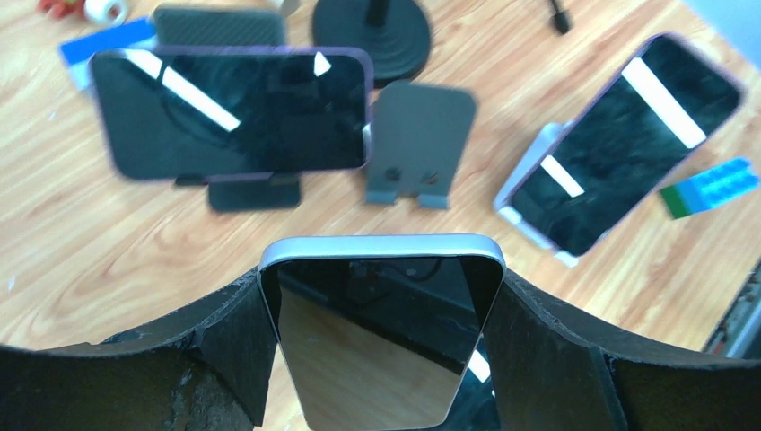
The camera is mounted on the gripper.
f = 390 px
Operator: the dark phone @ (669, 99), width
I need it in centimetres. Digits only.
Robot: 6.7
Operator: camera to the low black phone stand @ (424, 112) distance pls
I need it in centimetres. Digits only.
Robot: 25.9
